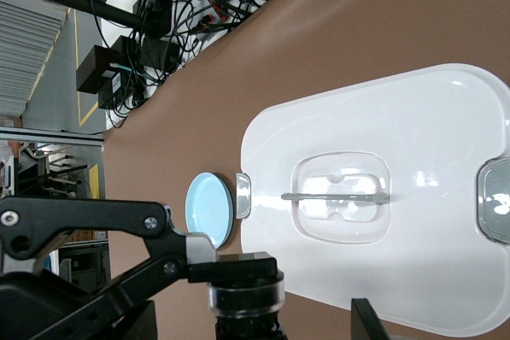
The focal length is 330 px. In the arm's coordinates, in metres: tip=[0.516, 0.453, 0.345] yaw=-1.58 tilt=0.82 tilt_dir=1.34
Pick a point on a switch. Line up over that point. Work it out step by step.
Switch: at (249, 328)
Going straight down, the gripper lands at: (253, 304)
Offset right in the picture: about 0.005 m
Offset up in the picture: about -0.009 m
Picture right, in the arm's axes = (cos(yaw), sin(yaw)) = (cos(-1.58), sin(-1.58)) = (-0.009, -1.000)
Picture up, in the arm's axes = (-sin(yaw), cos(yaw)) = (1.000, -0.009)
Move = offset right * picture right + offset up * picture up = 0.005 * (-0.009, -1.000) + (-0.009) * (1.000, -0.009) = (-0.009, -0.005) m
Goal = tip + move = (0.516, 0.453) + (-0.009, -0.005) = (0.507, 0.448) m
Length of the move = sqrt((-0.009)^2 + (-0.005)^2) = 0.010 m
Lined up to begin with (within 0.02 m)? 0.010 < 0.02, so yes
